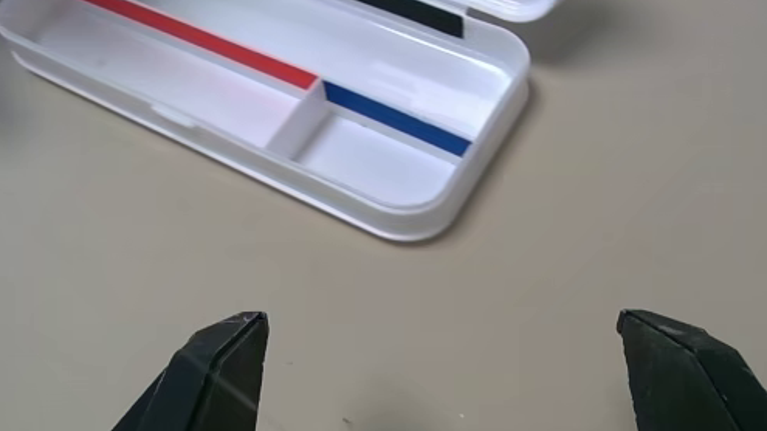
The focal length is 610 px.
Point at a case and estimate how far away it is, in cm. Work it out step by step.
Location: (316, 58)
Endpoints: (58, 83), (526, 83)
Apparent size = 526 − 58 = 468 px
True size ≈ 17.6 cm
Depth = focal length × true size ÷ apparent size = 610 × 17.6 ÷ 468 = 22.9 cm
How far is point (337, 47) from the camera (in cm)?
23.0
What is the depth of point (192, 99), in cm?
22.5
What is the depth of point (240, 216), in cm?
20.4
